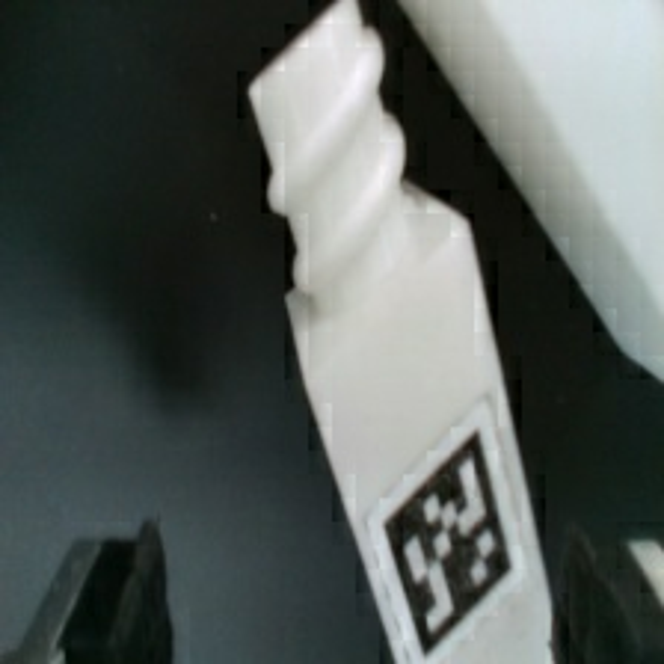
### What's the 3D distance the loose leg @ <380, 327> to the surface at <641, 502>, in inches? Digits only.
4

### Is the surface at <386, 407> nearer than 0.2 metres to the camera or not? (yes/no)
Yes

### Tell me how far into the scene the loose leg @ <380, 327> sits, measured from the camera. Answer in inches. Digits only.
3

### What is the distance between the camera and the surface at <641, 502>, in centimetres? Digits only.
14

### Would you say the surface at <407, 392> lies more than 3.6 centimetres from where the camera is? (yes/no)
Yes

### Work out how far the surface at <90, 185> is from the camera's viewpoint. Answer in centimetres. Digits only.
9

